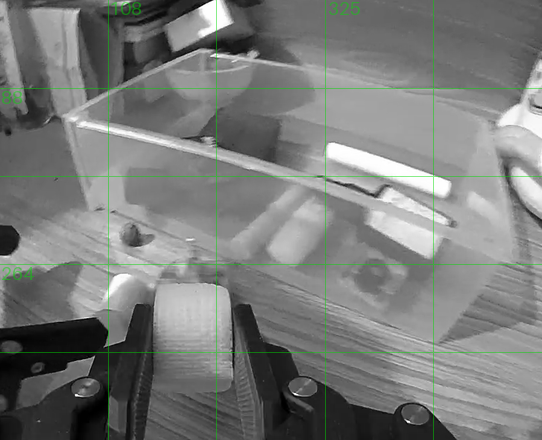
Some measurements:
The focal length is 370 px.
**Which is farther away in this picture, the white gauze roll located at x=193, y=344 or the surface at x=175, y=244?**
The surface at x=175, y=244.

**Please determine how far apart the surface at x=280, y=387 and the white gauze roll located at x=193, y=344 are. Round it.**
4 centimeters.

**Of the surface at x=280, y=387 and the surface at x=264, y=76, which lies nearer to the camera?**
The surface at x=280, y=387.

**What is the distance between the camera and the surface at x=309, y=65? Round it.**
41 centimeters.

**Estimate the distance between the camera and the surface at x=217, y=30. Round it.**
34 centimeters.

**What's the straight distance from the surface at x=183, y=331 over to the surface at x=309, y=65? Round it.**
37 centimeters.

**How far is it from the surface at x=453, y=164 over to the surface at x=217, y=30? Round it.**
25 centimeters.

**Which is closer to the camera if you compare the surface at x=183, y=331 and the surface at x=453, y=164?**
The surface at x=183, y=331.

